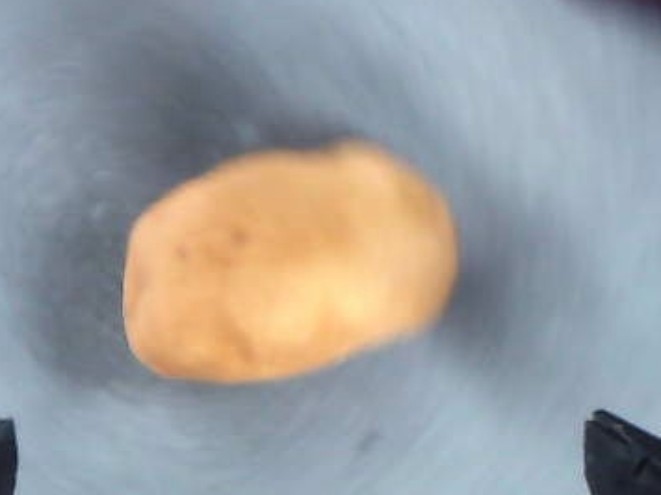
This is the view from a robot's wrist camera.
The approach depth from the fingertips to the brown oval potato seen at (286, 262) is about 3.4 inches.
